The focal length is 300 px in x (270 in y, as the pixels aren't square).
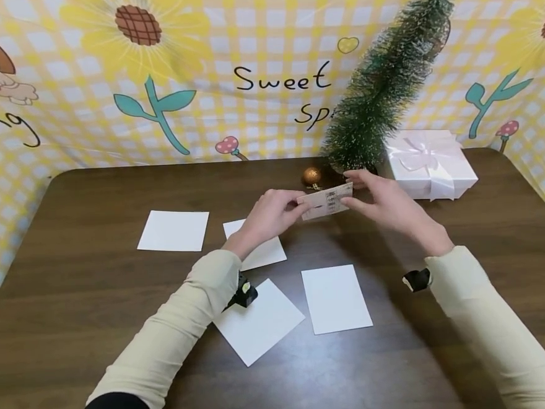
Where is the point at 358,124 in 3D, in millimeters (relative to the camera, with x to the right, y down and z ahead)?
(135, -139, 469)

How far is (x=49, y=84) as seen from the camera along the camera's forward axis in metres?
0.454

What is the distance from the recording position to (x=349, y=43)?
44.6 cm

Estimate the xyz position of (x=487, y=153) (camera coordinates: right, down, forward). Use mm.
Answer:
(509, -134, 693)

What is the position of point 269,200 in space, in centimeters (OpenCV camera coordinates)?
(-0.4, -0.7, 43.8)

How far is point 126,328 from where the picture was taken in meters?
0.458

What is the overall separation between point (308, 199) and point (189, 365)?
31.1 cm

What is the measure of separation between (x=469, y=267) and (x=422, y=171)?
0.254m

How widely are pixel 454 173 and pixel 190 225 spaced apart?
0.495 metres

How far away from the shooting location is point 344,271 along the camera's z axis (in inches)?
19.82

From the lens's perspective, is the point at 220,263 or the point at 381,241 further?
the point at 381,241

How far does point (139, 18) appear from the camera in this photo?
0.407 m

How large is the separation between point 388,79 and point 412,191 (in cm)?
25.1

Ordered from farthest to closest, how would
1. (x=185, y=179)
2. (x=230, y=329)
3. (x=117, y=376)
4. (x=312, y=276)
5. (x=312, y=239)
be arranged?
(x=185, y=179) > (x=312, y=239) > (x=312, y=276) > (x=230, y=329) > (x=117, y=376)

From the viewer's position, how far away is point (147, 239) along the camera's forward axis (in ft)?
1.768

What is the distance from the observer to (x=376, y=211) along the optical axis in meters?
0.427

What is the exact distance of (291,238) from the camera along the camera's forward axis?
55.0 centimetres

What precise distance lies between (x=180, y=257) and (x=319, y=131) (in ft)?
1.254

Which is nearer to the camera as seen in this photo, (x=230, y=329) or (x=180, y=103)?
(x=230, y=329)

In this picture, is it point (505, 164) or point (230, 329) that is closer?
point (230, 329)

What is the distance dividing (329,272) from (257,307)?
134 mm

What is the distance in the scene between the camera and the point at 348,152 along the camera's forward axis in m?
0.528

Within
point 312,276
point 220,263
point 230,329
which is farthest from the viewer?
point 312,276
